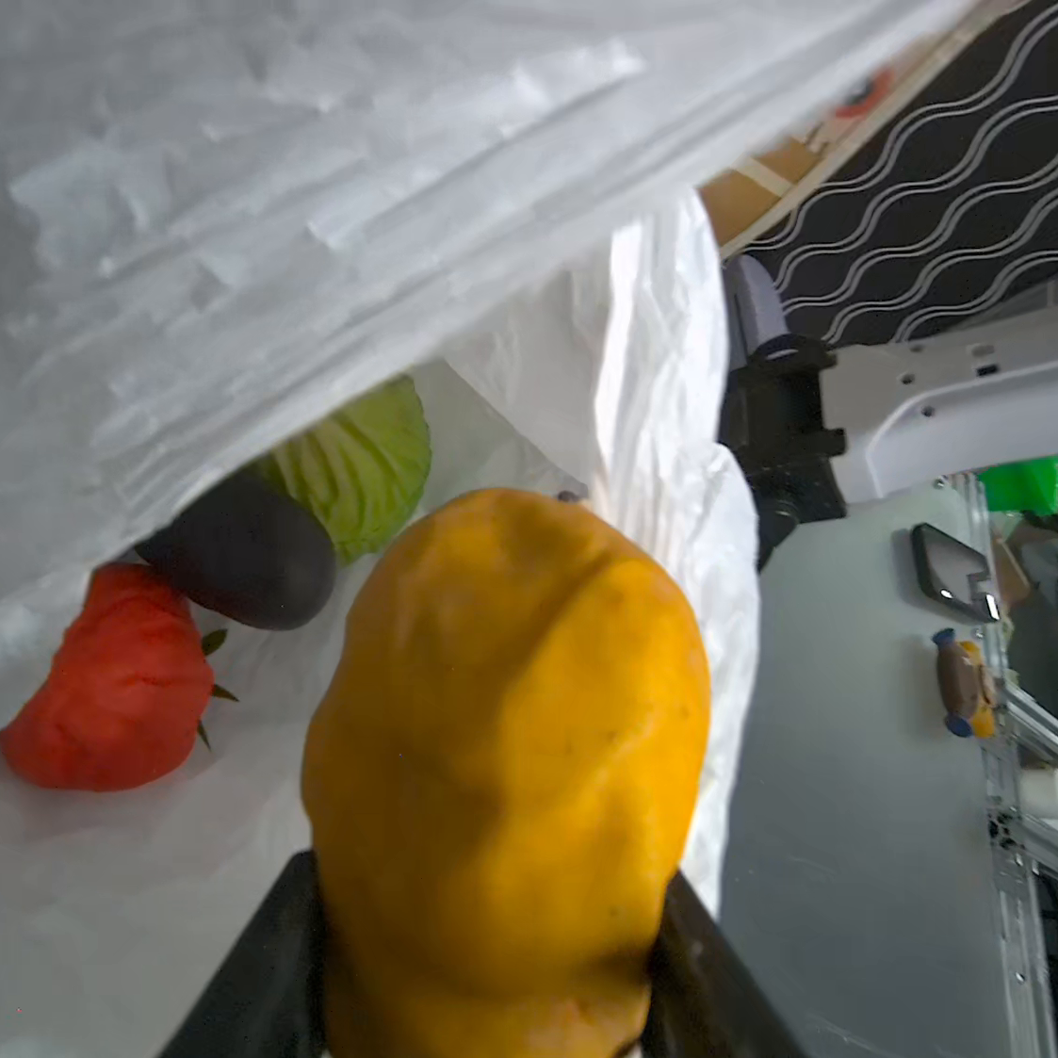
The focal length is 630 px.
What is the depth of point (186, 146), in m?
0.070
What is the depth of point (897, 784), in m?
0.531
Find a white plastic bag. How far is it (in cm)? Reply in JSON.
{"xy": [187, 196], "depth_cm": 7.0}
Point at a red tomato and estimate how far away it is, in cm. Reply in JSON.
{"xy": [109, 686], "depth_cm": 19.7}
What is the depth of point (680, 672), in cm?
8.1
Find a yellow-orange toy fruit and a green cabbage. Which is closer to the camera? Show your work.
Yellow-orange toy fruit: at (510, 745), depth: about 7.2 cm
Green cabbage: at (364, 469), depth: about 25.9 cm
Comparison: 7.2 < 25.9
Answer: yellow-orange toy fruit
